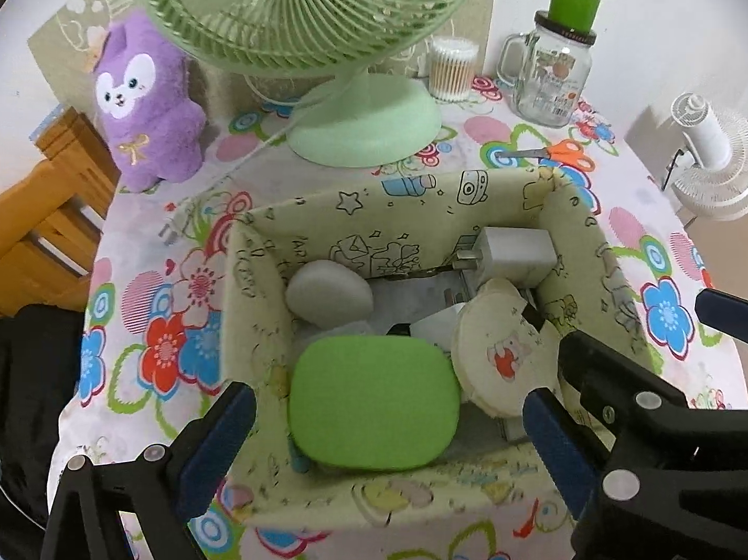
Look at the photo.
To get to the green case at 374,402, what vertical direction in the photo does the fabric box at 258,305 need to move in?
(A) down
(B) up
A
To bring the fabric box at 258,305 to the white charger, should the robot move it toward the left or the right side of the image?
(A) right
(B) left
A
The fabric box at 258,305 is fixed in place; which horizontal direction should the round cream pouch be shifted to reach it?
(A) right
(B) left
B
